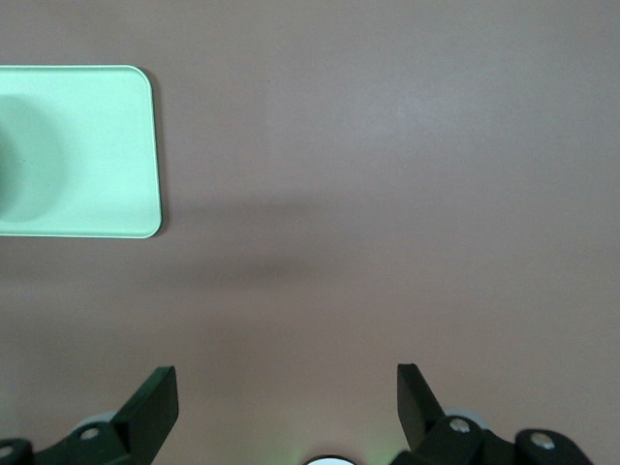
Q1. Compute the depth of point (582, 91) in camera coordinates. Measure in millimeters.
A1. About 530 mm from the camera.

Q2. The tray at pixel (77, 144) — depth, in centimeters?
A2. Close to 59 cm.

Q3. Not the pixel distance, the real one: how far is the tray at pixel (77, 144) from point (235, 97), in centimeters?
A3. It comes to 27 cm.

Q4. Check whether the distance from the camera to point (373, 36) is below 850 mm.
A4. Yes

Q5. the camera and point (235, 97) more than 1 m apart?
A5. No

